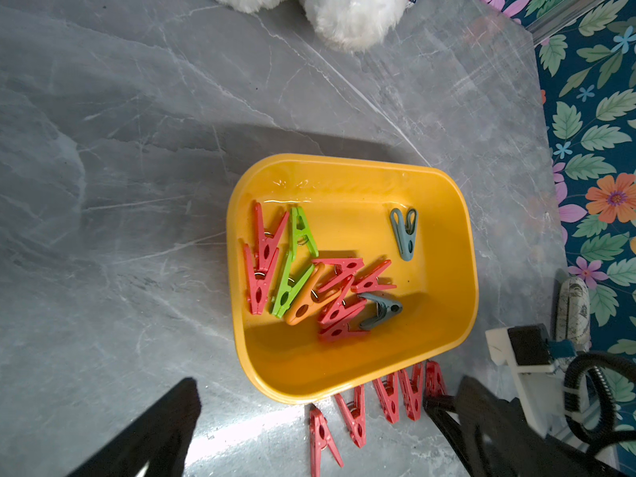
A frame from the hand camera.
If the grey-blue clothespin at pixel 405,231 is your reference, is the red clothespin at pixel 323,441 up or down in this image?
down

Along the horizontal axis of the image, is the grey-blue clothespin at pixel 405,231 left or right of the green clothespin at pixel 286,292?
right

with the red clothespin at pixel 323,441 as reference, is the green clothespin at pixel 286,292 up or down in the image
up

